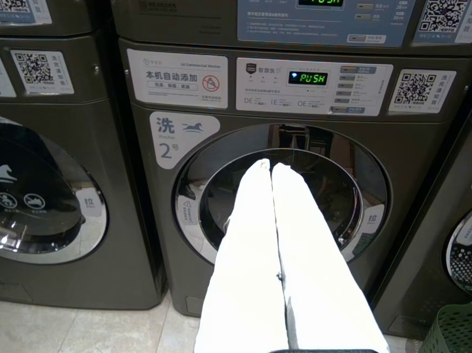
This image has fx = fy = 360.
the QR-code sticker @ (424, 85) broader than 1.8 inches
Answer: yep
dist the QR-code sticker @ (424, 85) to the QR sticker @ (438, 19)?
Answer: approx. 4.6 inches
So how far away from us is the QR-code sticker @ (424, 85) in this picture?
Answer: approx. 25.8 inches
